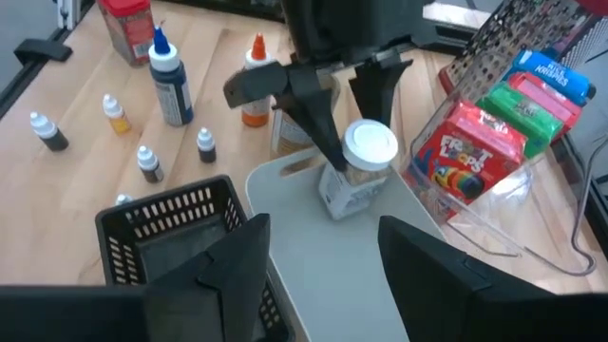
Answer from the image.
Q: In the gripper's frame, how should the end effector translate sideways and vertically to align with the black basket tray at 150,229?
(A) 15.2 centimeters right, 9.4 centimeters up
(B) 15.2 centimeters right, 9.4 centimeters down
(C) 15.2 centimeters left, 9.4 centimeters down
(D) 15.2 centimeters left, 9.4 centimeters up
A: C
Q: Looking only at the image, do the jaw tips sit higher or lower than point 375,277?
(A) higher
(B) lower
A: A
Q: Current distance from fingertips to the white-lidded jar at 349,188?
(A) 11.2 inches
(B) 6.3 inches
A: B
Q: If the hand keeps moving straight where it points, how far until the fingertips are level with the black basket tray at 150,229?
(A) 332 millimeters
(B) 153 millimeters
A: B
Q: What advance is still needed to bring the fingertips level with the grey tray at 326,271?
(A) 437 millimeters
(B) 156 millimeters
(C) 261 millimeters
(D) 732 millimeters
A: B
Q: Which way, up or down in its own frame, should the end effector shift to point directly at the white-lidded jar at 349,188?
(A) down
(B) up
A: A
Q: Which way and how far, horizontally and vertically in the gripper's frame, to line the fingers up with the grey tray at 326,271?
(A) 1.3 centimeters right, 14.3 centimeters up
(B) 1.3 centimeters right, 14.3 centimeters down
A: B
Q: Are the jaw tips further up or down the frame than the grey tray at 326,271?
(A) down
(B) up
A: B
